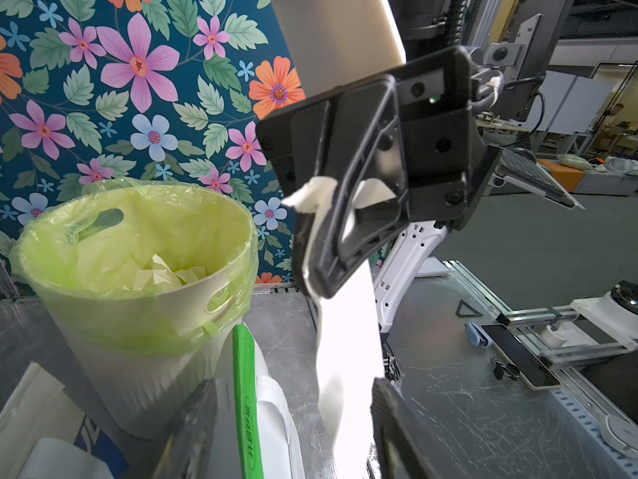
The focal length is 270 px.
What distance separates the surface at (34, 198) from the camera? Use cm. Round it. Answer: I'd say 51 cm.
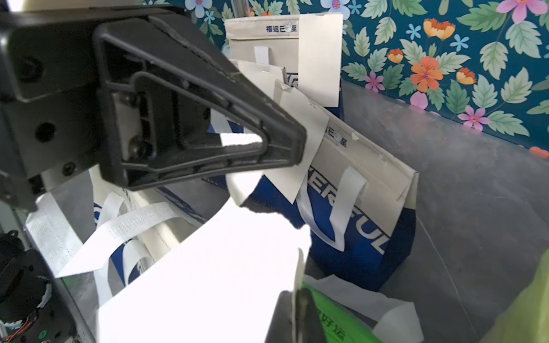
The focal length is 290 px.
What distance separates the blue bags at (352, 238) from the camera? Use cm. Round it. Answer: I'd say 34 cm.
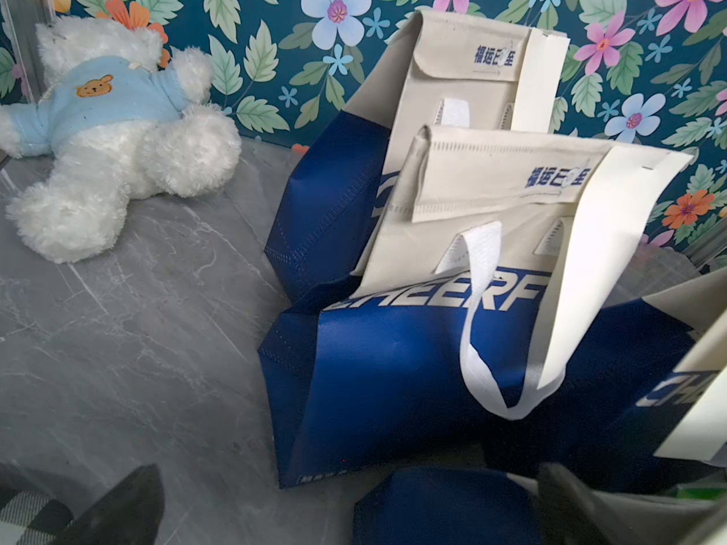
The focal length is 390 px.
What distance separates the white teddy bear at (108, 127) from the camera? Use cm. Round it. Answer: I'd say 36 cm.
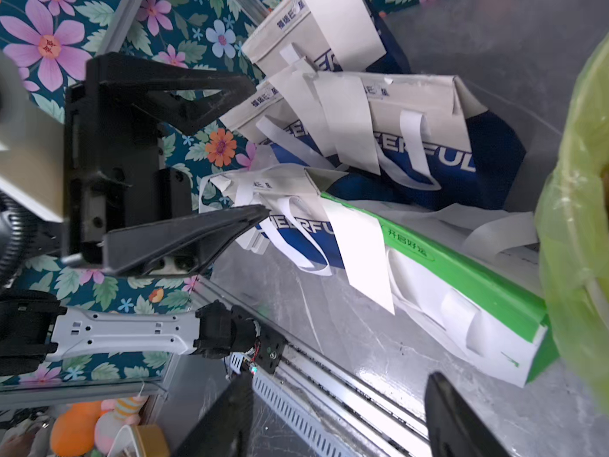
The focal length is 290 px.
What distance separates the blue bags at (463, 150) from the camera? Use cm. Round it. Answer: I'd say 27 cm.
